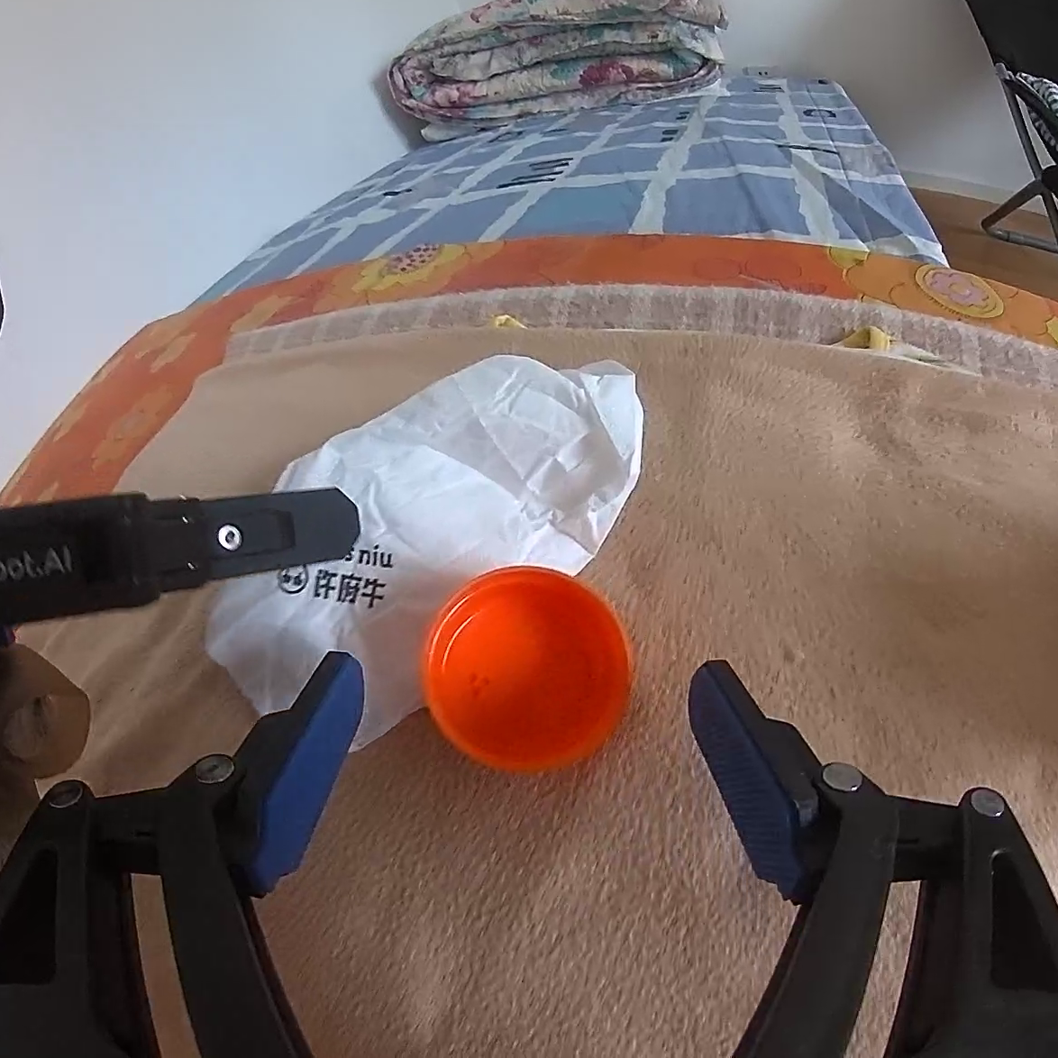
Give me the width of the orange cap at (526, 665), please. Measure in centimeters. 4.8 centimeters
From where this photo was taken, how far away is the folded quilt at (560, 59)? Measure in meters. 0.862 meters
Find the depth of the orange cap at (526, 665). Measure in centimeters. 12.6 centimeters
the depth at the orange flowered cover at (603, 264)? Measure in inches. 12.9 inches
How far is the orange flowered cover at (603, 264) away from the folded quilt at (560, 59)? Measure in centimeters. 94.7 centimeters
